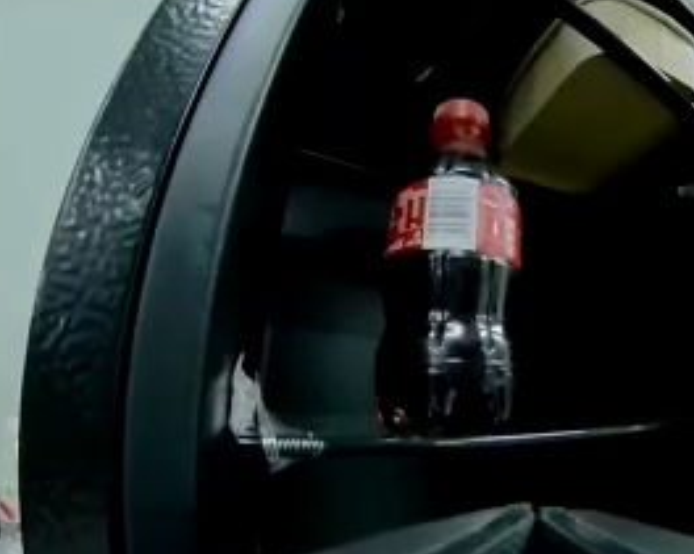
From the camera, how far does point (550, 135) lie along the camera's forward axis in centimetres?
26.3

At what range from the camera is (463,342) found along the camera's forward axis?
0.476ft

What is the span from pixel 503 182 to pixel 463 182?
2.2 cm

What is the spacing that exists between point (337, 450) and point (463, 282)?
0.253ft

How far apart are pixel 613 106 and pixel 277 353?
1.171ft

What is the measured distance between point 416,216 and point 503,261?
0.133ft

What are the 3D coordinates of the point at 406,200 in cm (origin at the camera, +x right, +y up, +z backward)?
(2.4, 3.3, -17.3)

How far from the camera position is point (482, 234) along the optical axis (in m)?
0.15

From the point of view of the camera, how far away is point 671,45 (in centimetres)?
18.2

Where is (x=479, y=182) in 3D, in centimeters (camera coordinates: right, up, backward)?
(5.4, 4.2, -16.3)

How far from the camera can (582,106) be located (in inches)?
8.98

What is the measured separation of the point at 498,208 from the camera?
162 millimetres

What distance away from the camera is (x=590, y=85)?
210mm

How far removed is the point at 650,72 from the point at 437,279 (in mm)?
187

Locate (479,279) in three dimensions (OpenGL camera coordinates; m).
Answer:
(0.051, -0.001, -0.151)

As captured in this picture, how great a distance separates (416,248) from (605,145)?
210 millimetres

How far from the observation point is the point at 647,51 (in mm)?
180

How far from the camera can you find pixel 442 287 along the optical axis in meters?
0.15

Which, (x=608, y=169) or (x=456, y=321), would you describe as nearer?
(x=456, y=321)
